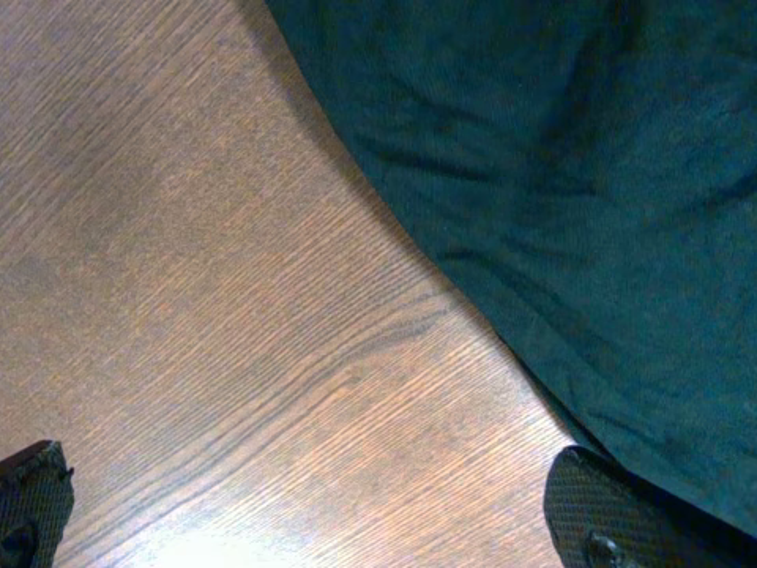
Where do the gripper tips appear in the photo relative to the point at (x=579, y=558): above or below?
The gripper tips appear above the point at (x=579, y=558) in the photo.
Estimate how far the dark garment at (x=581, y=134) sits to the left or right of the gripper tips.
Should be 4.9 inches right.
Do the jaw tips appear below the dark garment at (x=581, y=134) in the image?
Yes.
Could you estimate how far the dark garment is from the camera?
Its depth is about 9.3 inches.
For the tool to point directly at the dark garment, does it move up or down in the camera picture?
That's a move up.
